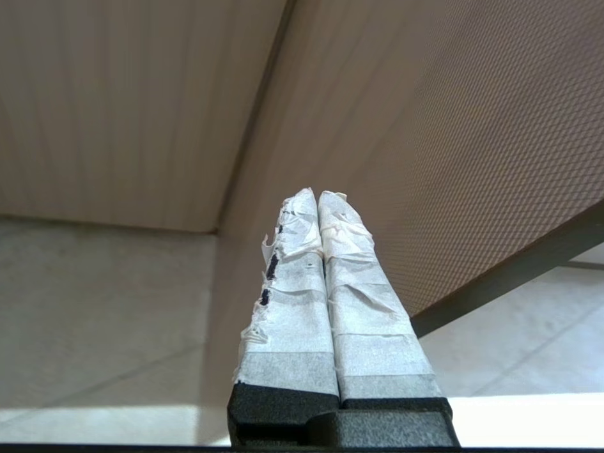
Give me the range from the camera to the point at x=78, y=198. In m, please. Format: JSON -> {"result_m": 0.708}
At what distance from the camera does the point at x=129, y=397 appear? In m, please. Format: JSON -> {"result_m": 0.688}
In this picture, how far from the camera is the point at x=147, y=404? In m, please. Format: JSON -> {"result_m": 0.693}
